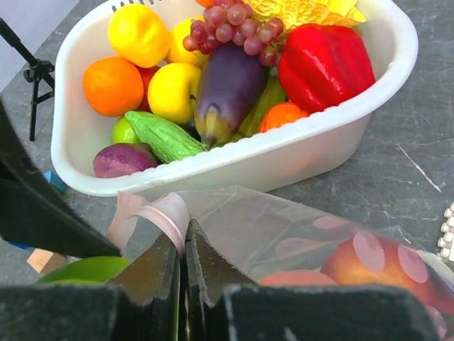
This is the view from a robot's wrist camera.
If the orange at (x=112, y=85) is towed to the right on screen, is it being pulled toward the red pepper at (x=325, y=65)?
yes
If a finger tracing straight across the picture must touch the red pepper at (x=325, y=65) before the purple eggplant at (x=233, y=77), does it start from the right or left?
right
If you traced a finger across the picture starting from its left side, would it hit the purple eggplant after the orange at (x=112, y=85)?
yes
